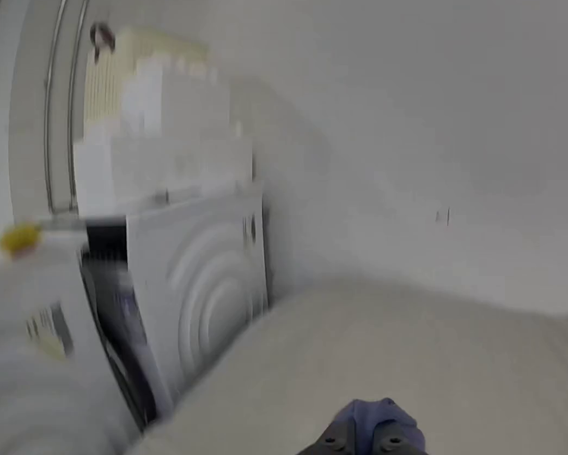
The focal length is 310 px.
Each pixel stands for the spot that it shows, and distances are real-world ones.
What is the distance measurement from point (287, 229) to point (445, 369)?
788mm

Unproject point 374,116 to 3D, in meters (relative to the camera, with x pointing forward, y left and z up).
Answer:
(0.972, -0.280, 0.379)

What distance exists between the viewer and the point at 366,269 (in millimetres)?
1081

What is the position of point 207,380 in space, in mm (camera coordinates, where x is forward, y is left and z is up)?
(566, 169, -294)

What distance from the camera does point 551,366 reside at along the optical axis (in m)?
0.47

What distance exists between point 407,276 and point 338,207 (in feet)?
1.15

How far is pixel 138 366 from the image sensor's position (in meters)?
0.62

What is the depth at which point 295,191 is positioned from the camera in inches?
45.33

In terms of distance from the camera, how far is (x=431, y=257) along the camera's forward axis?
3.173 feet

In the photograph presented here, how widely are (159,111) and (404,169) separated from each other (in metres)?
0.74

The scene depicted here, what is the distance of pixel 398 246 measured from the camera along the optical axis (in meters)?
1.01

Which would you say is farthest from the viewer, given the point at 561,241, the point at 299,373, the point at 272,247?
the point at 272,247

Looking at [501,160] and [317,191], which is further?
[317,191]

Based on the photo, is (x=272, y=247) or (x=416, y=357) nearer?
(x=416, y=357)

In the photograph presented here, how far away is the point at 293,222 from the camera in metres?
1.18

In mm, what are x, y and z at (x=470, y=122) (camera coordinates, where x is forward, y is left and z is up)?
(834, -562, 363)

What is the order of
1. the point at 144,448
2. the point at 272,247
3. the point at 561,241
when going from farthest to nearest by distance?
the point at 272,247
the point at 561,241
the point at 144,448

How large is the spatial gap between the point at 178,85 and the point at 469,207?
92.1 cm

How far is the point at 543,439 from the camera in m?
0.29

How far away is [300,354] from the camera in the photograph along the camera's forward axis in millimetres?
634

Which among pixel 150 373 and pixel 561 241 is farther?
pixel 561 241

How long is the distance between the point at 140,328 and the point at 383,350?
21.36 inches

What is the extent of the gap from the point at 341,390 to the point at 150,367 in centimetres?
42.5
